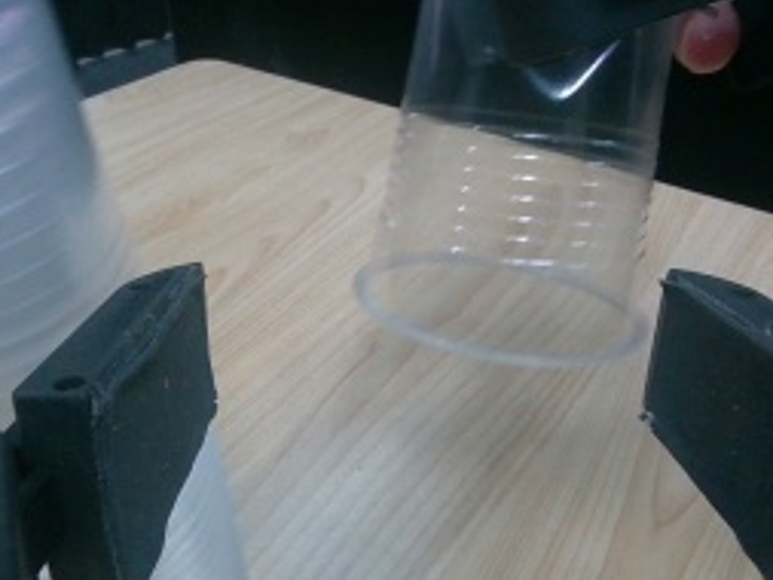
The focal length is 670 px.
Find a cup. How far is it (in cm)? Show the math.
Pixel: (496, 273)
Endpoints: (401, 123), (648, 181)
Span in the image = sqrt((648 - 401)**2 + (181 - 123)**2) = 254 px
Physical span ~ 5.2 cm
Distance = focal length * physical span / span in the image = 670 * 5.2 / 254 = 13.7 cm
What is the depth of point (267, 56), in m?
1.455
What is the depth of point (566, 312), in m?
0.137
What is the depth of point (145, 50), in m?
2.399
